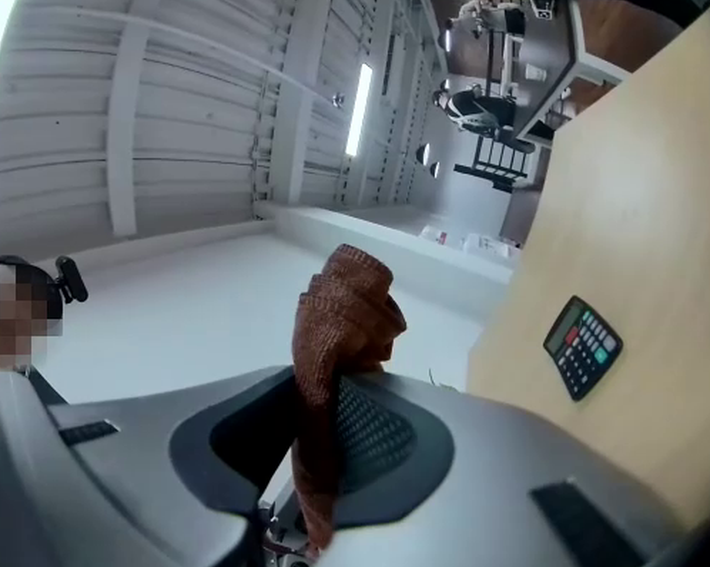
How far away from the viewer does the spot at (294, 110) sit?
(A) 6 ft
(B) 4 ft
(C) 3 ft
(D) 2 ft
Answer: A
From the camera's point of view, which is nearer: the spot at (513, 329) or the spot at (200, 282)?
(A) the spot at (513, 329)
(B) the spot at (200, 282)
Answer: A
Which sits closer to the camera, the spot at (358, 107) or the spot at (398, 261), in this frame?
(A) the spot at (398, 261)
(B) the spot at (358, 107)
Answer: A
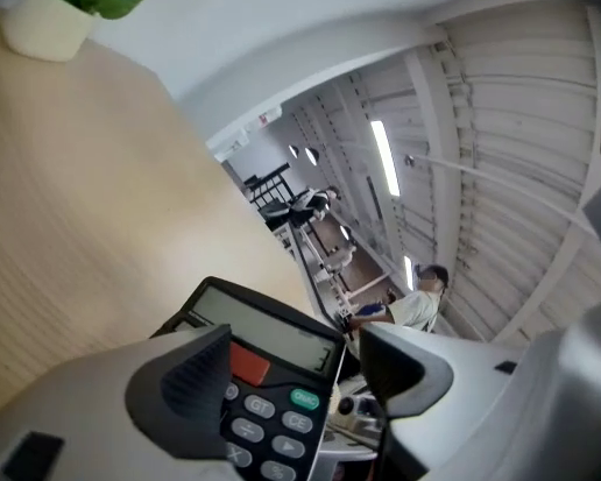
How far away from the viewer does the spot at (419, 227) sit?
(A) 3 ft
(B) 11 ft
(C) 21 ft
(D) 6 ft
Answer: B
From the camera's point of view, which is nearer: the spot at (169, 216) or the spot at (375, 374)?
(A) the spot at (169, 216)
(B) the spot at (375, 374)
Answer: B
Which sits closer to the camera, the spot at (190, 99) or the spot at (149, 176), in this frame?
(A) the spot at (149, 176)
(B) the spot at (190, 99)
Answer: A
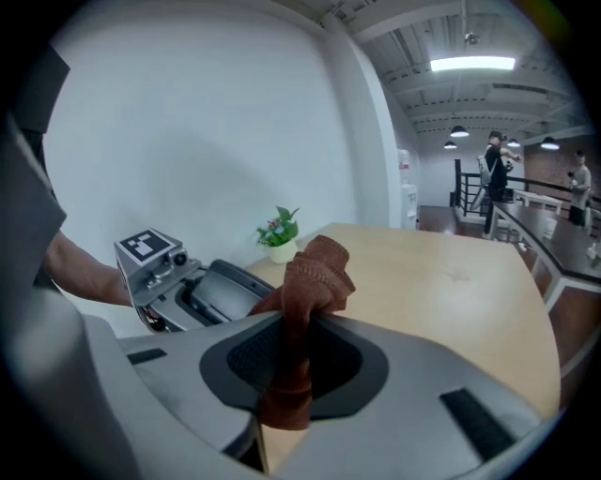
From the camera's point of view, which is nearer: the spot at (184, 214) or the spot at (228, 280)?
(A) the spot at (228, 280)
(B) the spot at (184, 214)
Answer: A
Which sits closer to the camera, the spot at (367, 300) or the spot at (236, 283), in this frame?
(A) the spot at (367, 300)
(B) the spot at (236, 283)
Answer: B
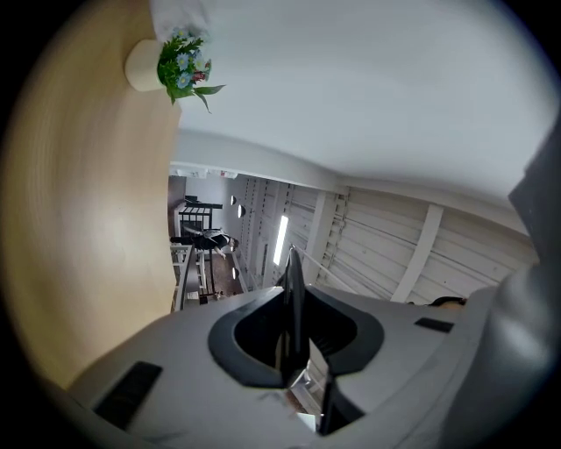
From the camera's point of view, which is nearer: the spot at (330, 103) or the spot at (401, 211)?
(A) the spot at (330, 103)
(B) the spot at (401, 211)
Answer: A
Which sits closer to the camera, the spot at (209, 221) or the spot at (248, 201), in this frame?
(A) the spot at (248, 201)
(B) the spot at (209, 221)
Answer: B
